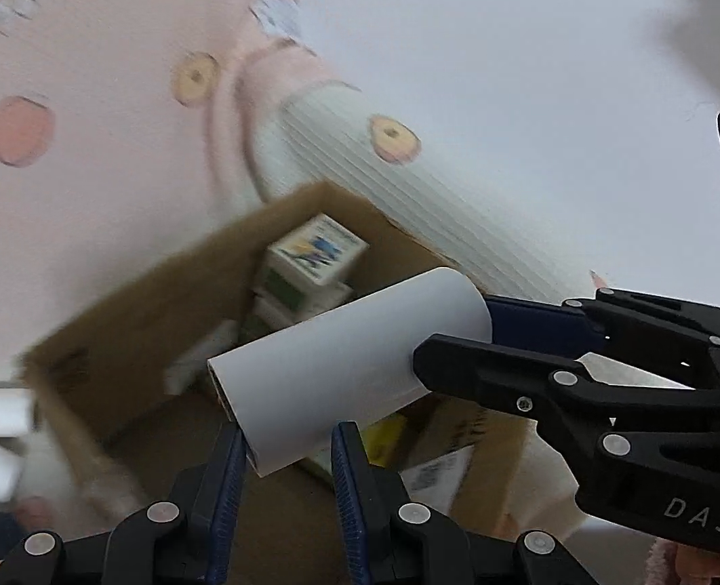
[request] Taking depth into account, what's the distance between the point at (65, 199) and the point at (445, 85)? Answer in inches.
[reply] Best guess: 16.6 inches.
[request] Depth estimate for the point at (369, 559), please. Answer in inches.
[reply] About 2.7 inches.
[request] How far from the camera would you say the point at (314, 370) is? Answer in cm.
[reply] Maybe 13.7 centimeters.
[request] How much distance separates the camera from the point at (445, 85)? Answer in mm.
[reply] It's about 424 millimeters away.
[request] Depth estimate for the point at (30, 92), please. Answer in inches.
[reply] Somewhere near 10.2 inches.
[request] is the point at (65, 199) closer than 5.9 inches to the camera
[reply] No.
